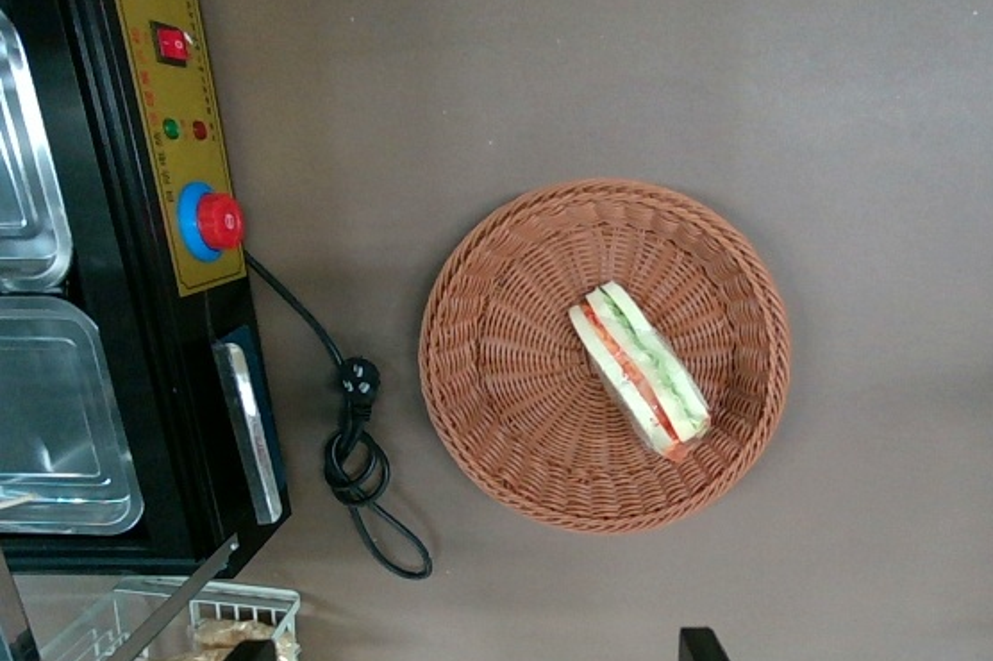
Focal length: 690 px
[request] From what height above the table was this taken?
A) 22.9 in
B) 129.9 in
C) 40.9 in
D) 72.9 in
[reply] A
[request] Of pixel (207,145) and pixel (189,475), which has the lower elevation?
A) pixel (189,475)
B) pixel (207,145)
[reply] B
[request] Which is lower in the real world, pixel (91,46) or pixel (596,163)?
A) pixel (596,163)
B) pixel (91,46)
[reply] A
